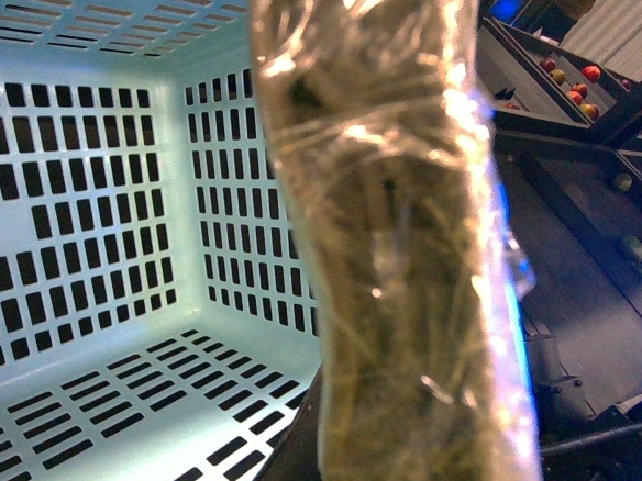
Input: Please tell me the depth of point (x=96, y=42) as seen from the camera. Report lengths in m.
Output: 0.252
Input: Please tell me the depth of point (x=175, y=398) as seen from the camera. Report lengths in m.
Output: 0.267
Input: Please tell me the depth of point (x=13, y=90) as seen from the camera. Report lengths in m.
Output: 0.246
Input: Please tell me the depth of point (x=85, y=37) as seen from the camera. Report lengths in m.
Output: 0.241
